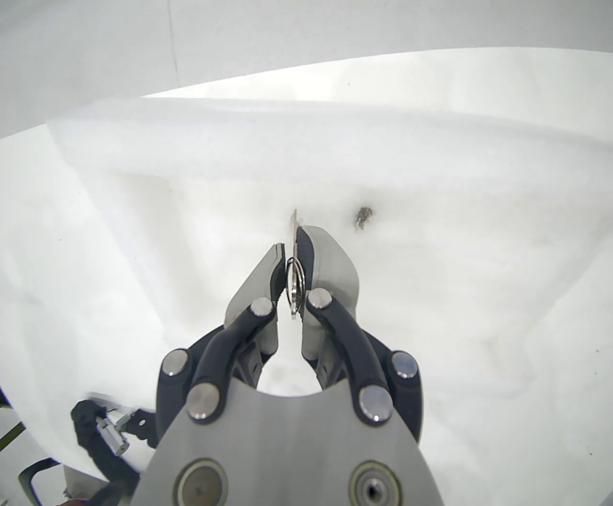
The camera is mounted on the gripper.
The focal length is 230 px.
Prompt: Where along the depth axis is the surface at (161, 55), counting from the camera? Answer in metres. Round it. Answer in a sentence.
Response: The surface at (161, 55) lies at roughly 0.71 metres from the camera.

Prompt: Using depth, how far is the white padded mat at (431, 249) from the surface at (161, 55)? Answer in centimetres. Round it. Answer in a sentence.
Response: The segment joining the white padded mat at (431, 249) and the surface at (161, 55) has a length of 99 centimetres.

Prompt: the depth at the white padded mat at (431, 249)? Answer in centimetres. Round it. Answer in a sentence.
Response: Seen from the camera, the white padded mat at (431, 249) lies at a depth of 15 centimetres.

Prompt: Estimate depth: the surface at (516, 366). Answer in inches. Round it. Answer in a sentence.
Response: The surface at (516, 366) is at a depth of 7 inches.

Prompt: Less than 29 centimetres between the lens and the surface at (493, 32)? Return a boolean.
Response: false

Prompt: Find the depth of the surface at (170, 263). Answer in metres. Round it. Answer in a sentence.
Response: The surface at (170, 263) appears at a camera distance of 0.21 metres.

